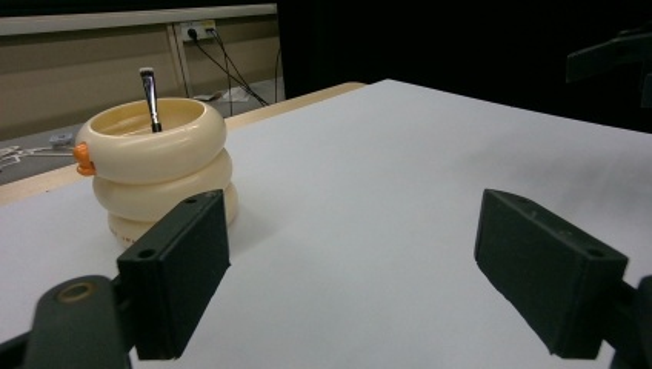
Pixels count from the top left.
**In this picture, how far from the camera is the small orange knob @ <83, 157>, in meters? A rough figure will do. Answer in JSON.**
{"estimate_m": 0.21}

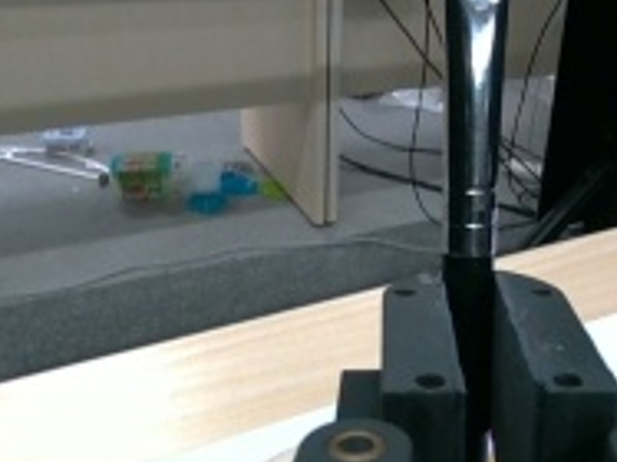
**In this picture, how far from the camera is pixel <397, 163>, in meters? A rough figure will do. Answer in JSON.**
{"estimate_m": 2.07}

